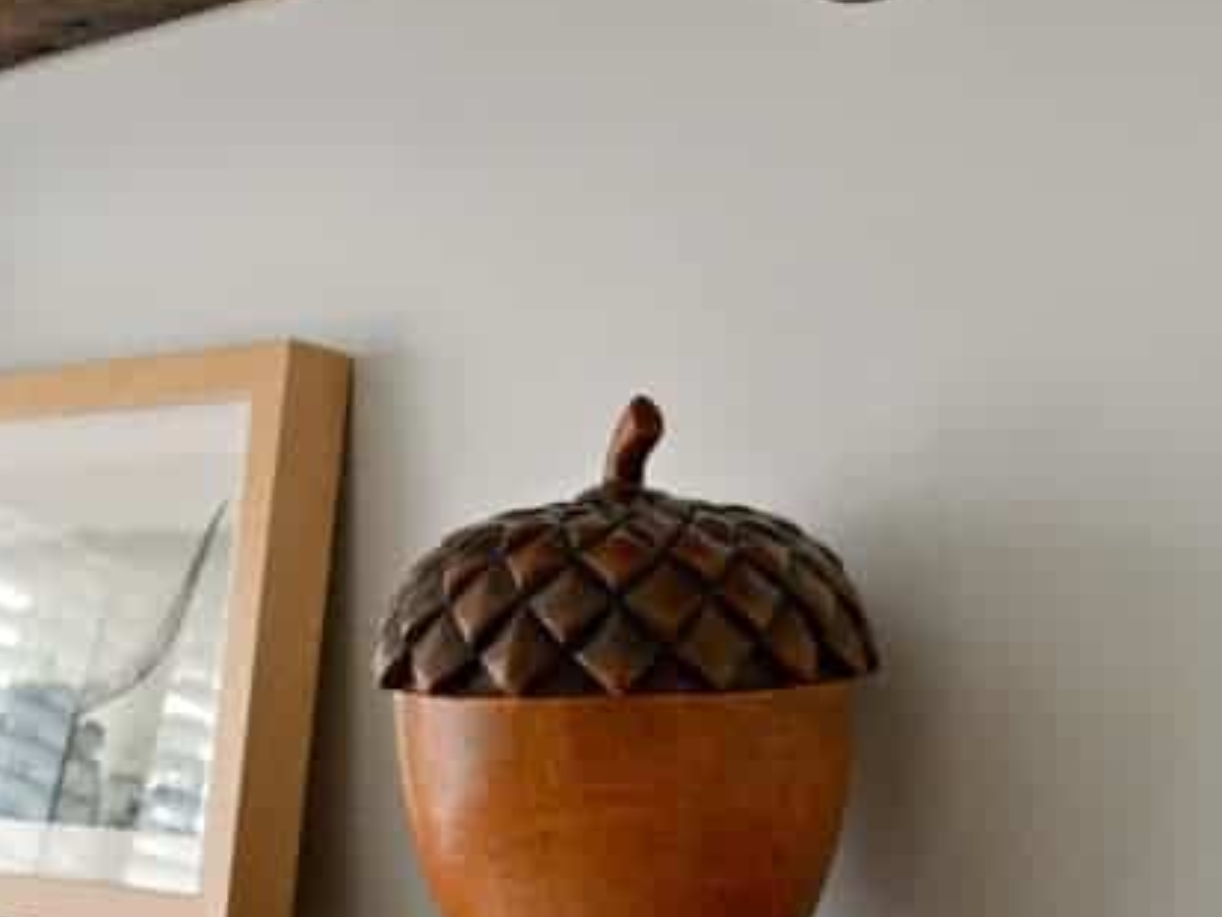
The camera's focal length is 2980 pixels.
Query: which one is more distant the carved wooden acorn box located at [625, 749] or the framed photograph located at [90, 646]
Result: The framed photograph
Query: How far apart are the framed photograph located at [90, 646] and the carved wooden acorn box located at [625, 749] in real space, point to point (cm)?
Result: 38.8 centimeters
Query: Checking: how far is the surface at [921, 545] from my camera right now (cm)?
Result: 107.7 centimeters
